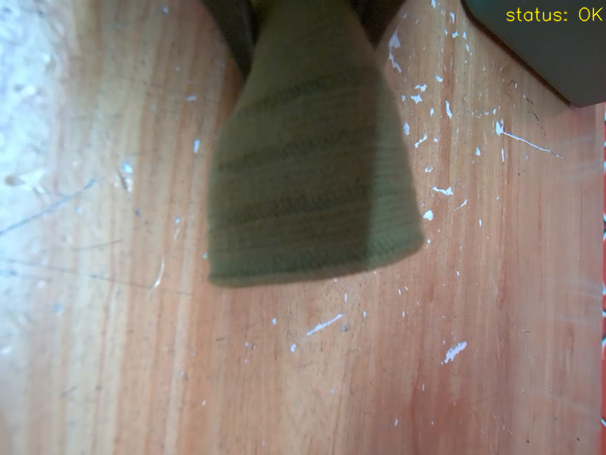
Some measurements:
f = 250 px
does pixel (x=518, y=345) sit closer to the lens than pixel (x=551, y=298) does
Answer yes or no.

Yes.

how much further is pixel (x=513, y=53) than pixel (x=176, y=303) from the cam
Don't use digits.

Fifteen centimetres.

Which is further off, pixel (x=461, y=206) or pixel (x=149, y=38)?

Pixel (x=461, y=206).

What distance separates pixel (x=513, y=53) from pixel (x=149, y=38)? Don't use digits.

Thirty centimetres.

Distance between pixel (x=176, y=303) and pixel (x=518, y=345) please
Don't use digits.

Twenty-nine centimetres.

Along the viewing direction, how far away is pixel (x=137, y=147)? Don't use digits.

Eight centimetres.

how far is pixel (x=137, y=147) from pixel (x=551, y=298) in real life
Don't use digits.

Thirty-nine centimetres.

